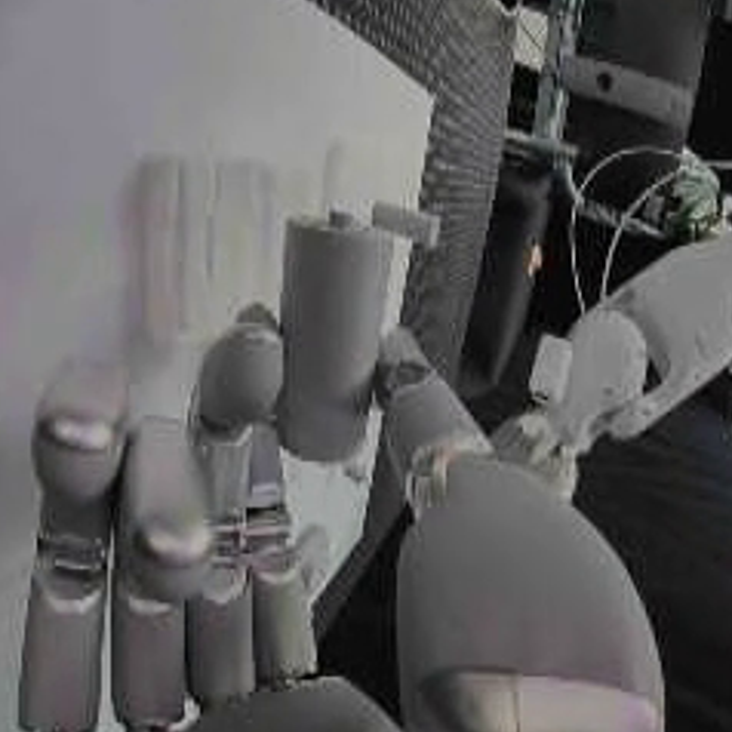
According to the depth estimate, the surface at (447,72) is 35.2cm from the camera.
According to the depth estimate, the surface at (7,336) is 8.8cm from the camera.
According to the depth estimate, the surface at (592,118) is 97.7cm from the camera.
